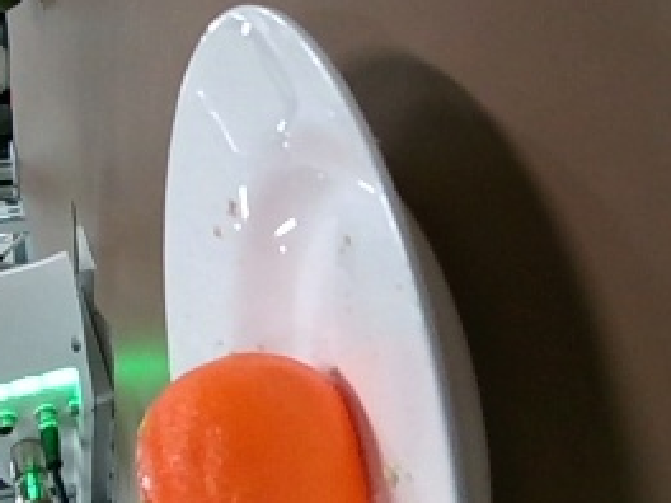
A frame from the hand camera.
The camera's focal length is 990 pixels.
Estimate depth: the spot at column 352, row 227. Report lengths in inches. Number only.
10.7
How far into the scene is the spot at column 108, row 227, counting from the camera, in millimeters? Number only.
723
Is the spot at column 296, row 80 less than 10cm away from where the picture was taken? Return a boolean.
False
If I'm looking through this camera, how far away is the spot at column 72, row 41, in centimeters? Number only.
80.0
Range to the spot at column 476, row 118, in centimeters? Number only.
21.6
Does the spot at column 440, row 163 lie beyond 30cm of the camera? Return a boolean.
False
